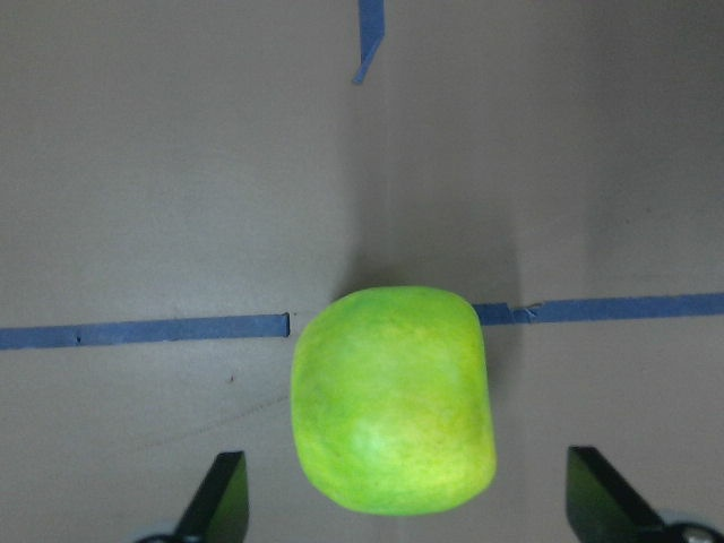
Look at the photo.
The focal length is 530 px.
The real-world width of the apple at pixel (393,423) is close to 67 mm.
